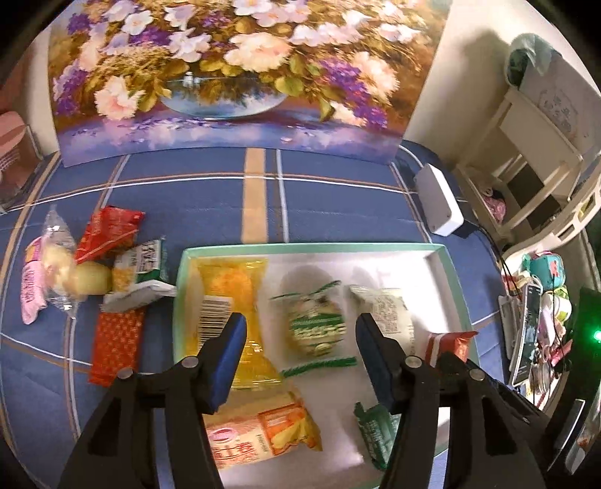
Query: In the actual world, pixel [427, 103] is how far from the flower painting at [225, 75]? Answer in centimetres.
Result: 38.4 centimetres
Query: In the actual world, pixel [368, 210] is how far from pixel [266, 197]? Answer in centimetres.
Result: 13.0 centimetres
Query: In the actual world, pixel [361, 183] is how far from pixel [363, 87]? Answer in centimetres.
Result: 14.1 centimetres
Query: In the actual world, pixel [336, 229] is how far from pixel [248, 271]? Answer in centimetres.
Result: 12.6 centimetres
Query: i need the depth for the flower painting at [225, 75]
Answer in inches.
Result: 8.1 inches
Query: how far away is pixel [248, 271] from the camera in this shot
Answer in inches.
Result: 6.7 inches
